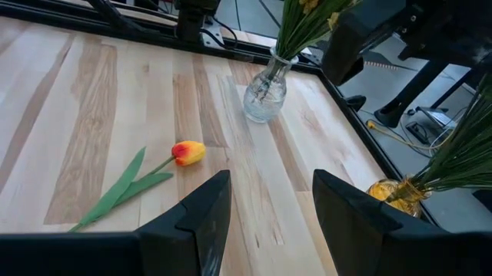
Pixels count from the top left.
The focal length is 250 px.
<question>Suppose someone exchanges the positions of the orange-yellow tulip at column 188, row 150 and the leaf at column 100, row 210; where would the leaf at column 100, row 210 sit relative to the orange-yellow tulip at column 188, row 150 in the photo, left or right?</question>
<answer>right</answer>
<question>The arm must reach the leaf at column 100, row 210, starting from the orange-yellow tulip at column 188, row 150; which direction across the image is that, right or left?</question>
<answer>left</answer>
